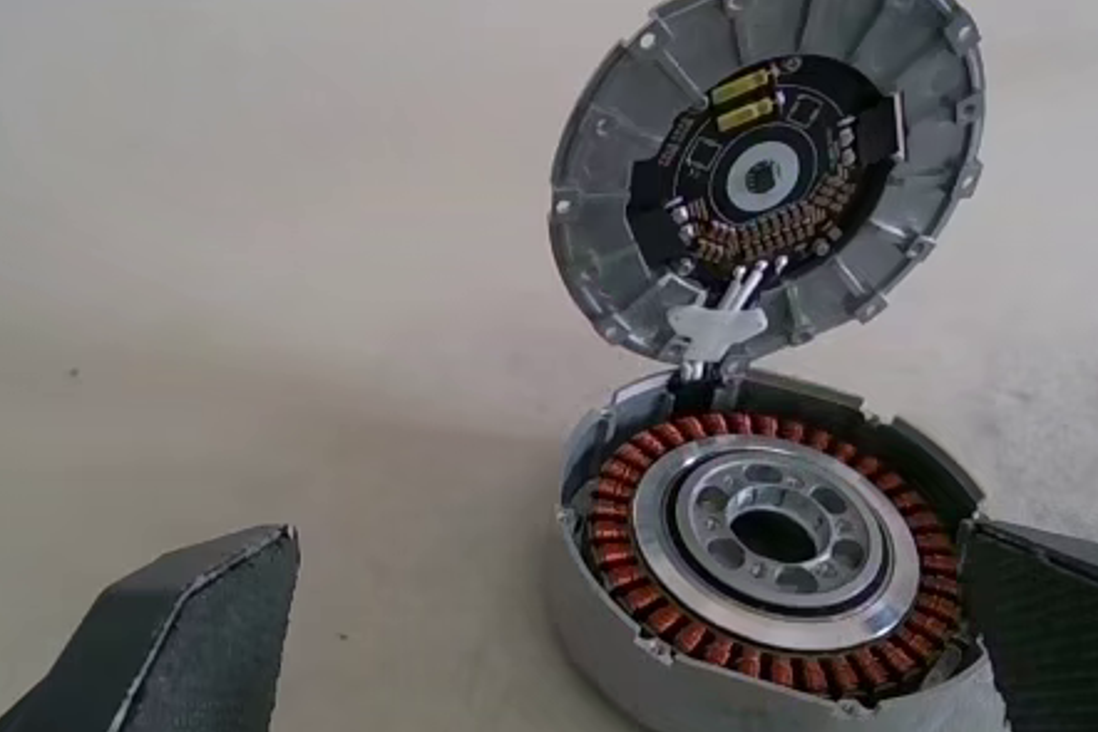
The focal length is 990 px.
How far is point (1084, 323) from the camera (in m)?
0.31
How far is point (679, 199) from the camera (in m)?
0.18
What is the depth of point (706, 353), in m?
0.20
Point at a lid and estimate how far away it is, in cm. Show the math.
Position in the image: (763, 160)
Edge pixels: (551, 234), (981, 79)
Size in pixels = sqrt((981 - 551)**2 + (234 - 79)**2) = 457 px
Physical size ~ 7.9 cm
Depth = focal length * physical size / size in pixels = 990 * 7.9 / 457 = 17.1 cm
